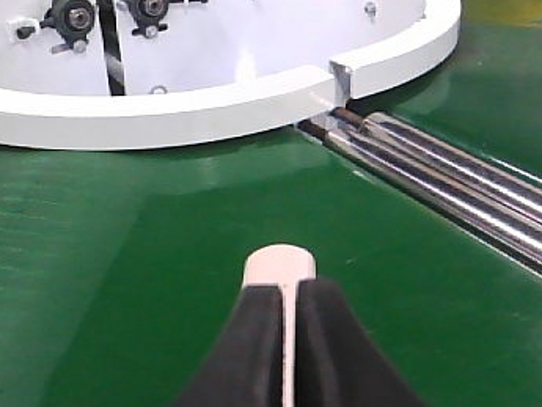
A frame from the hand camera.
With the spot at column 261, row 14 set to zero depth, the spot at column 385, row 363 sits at -40.5 inches.
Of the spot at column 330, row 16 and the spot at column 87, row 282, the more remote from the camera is the spot at column 330, row 16.
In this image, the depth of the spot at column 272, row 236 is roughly 21.2 inches.
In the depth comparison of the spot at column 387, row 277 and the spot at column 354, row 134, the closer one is the spot at column 387, row 277.
